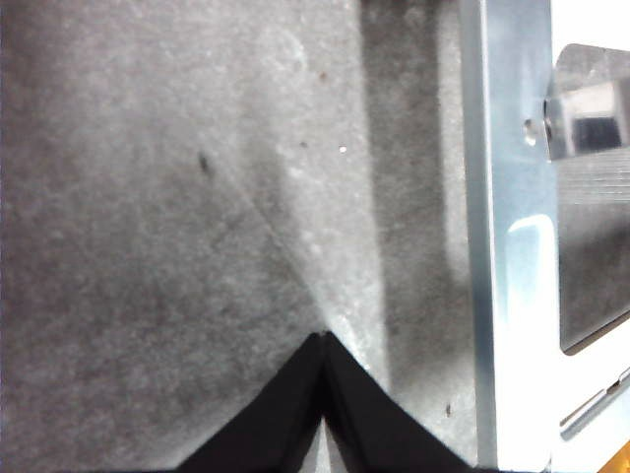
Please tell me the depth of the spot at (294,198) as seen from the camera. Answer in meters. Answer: 0.120 m.
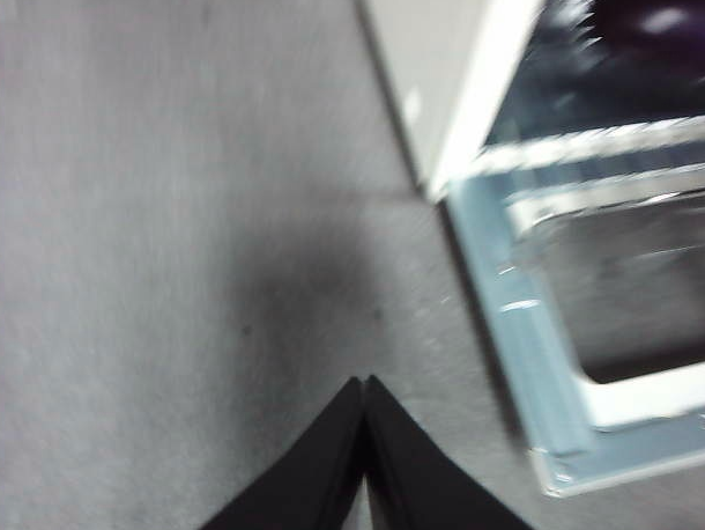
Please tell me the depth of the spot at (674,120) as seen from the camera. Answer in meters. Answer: 0.293 m.
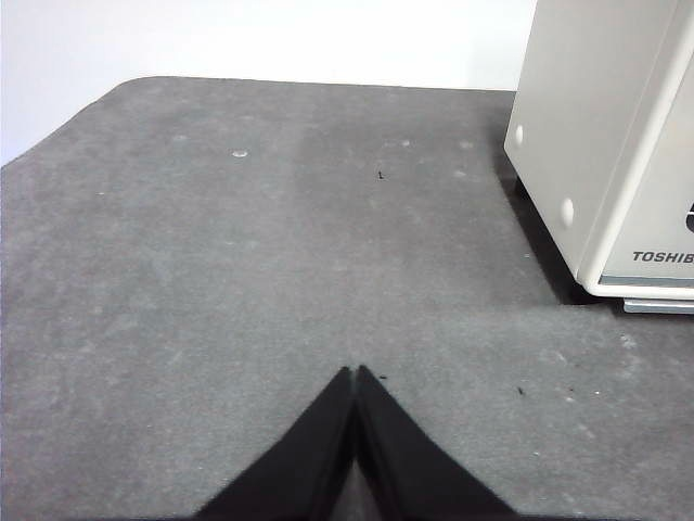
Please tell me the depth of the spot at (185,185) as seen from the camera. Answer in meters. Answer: 0.434 m.
